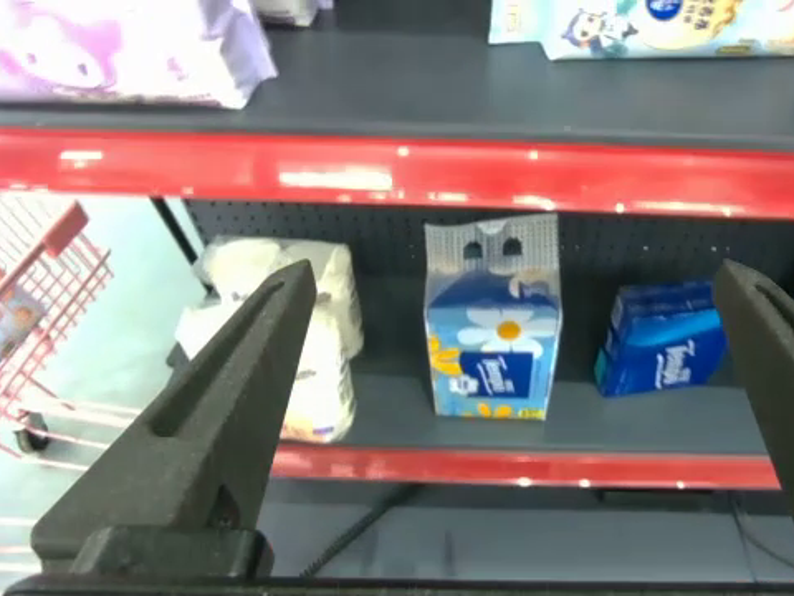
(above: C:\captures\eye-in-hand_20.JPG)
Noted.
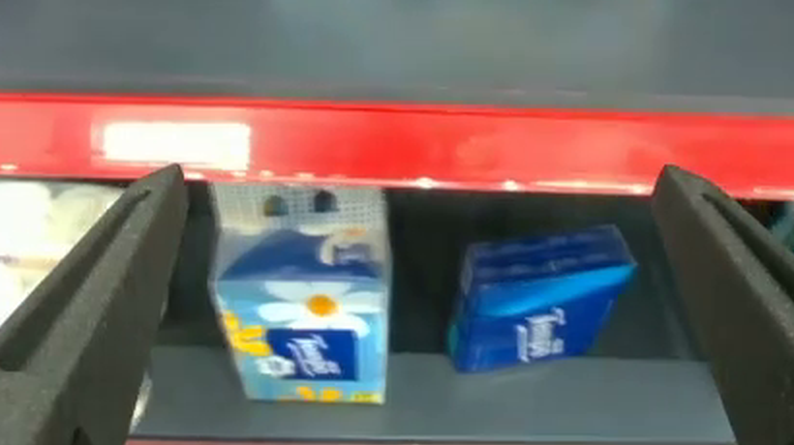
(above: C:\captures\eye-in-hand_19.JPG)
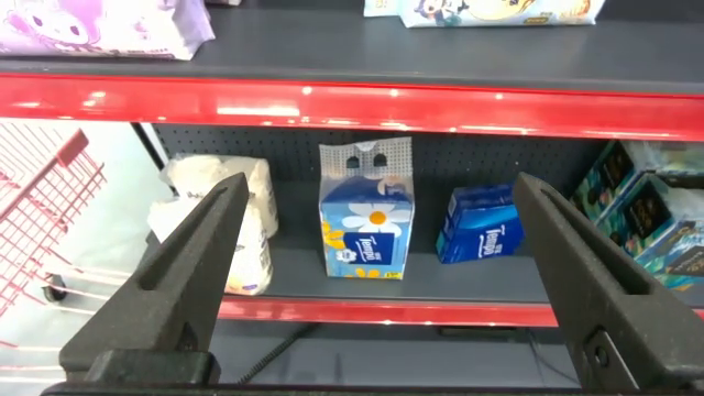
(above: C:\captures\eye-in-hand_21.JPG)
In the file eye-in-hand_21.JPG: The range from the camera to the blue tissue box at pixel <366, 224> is 0.53 m.
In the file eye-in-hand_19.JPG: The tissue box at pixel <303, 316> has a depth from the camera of 0.51 m.
